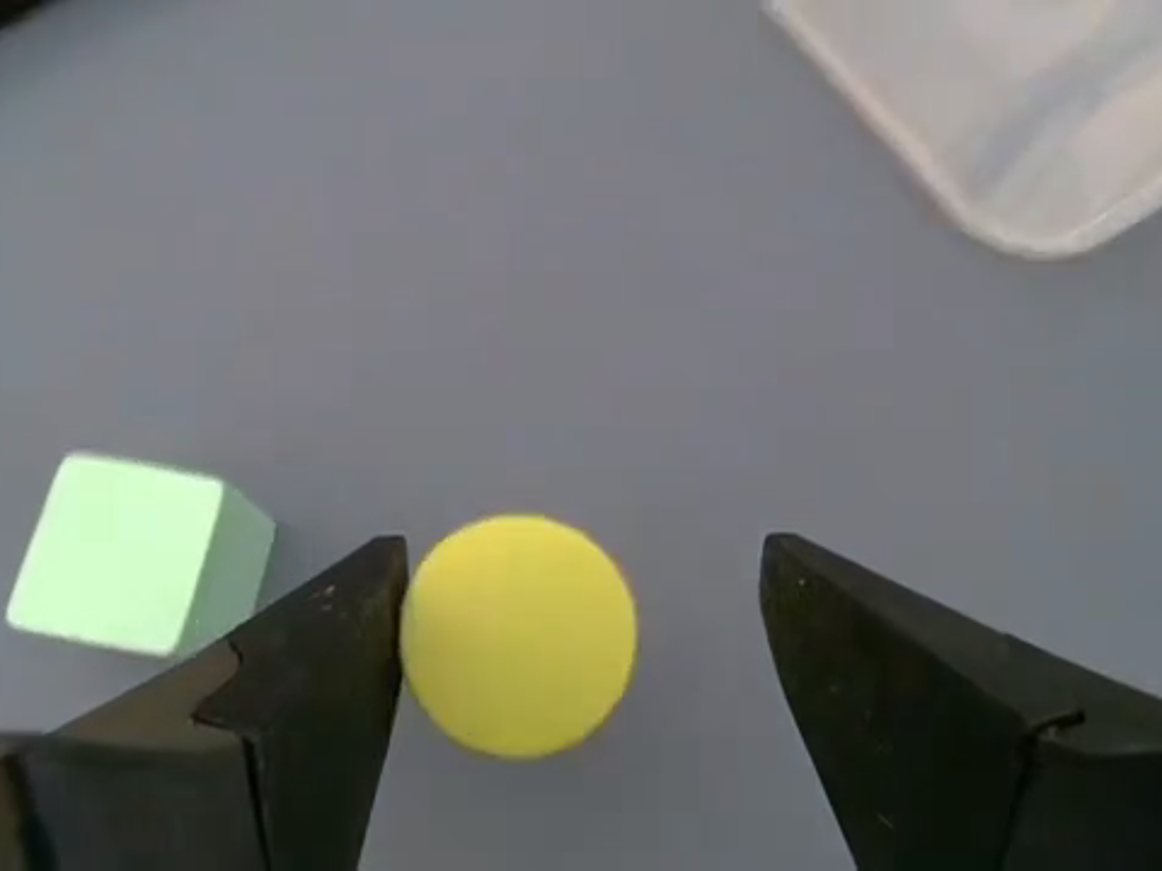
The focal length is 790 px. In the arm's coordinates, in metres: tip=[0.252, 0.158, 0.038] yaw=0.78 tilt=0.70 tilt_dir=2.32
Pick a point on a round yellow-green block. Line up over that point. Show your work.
Round yellow-green block: pixel (519, 635)
Where the gripper would land: (585, 579)
Offset right in the image ~ -0.009 m
Offset up in the image ~ -0.009 m
Image right, in the arm's axes = (cos(yaw), sin(yaw)) = (cos(0.78), sin(0.78)) = (0.711, 0.703)
Image up, in the arm's axes = (-sin(yaw), cos(yaw)) = (-0.703, 0.711)
Move = offset right * image right + offset up * image up = -0.009 * (0.711, 0.703) + (-0.009) * (-0.703, 0.711) = (0.000, -0.013) m
New position = tip + move = (0.252, 0.158) + (0.000, -0.013) = (0.252, 0.145) m
Length of the move = sqrt(0.000**2 + (-0.013)**2) = 0.013 m
Lined up before the move (within 0.02 m)? 0.013 < 0.02, so yes
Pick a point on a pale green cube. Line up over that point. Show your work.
Pale green cube: pixel (129, 555)
Where the gripper would land: (585, 579)
Offset right in the image ~ -0.073 m
Offset up in the image ~ 0.007 m
Image right, in the arm's axes = (cos(yaw), sin(yaw)) = (cos(0.78), sin(0.78)) = (0.711, 0.703)
Image up, in the arm's axes = (-sin(yaw), cos(yaw)) = (-0.703, 0.711)
Move = offset right * image right + offset up * image up = -0.073 * (0.711, 0.703) + 0.007 * (-0.703, 0.711) = (-0.057, -0.046) m
New position = tip + move = (0.252, 0.158) + (-0.057, -0.046) = (0.195, 0.112) m
Length of the move = sqrt((-0.057)**2 + (-0.046)**2) = 0.073 m
Lined up before the move (within 0.02 m)? 0.073 >= 0.02, so no
